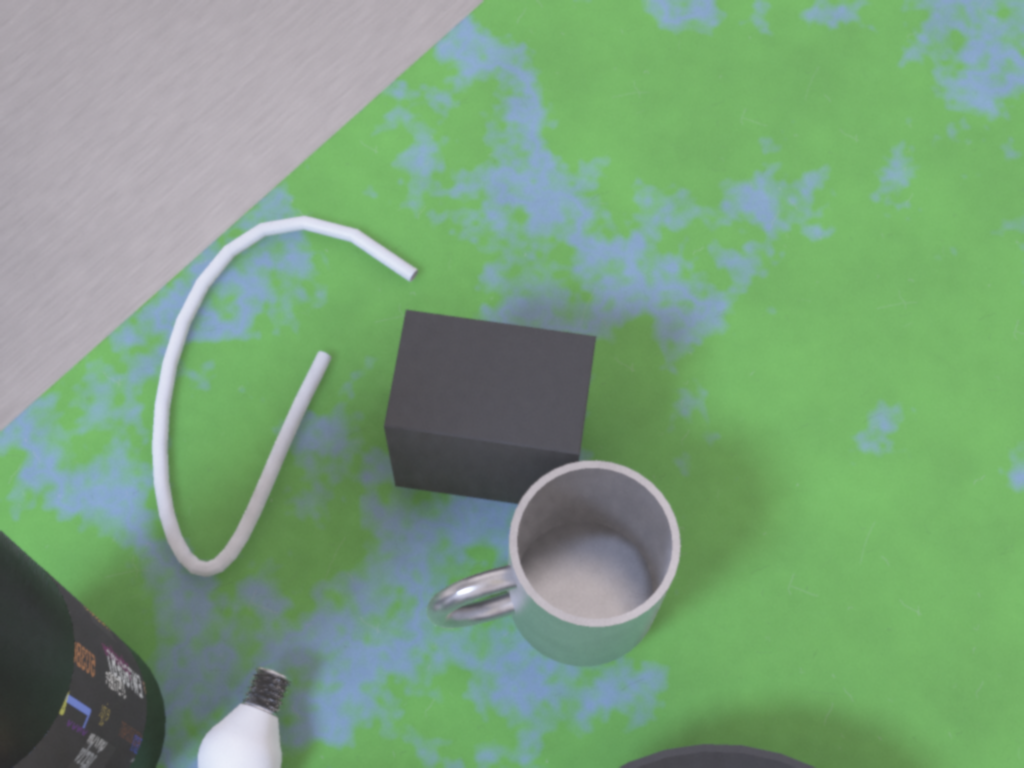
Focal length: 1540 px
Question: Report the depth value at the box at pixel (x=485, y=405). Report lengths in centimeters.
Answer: 62.4 centimeters

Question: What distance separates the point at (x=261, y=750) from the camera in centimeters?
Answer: 62.6 centimeters

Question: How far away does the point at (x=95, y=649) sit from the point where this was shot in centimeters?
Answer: 54.6 centimeters

